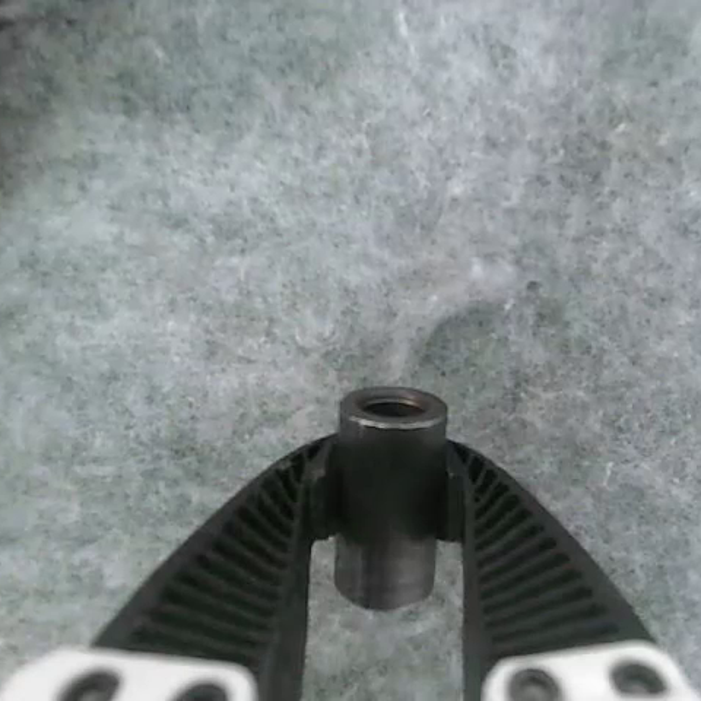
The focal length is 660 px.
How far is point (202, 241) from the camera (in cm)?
13.1
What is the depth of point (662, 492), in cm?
14.0
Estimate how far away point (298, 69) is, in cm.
13.2
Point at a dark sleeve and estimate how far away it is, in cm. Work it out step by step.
Location: (389, 504)
Edge pixels: (377, 608), (392, 388)
Span in pixels = sqrt((392 - 377)^2 + (608 - 388)^2) = 221 px
Actual span ≈ 3.8 cm
Distance = focal length * actual span / span in pixels = 660 * 3.8 / 221 = 11.3 cm
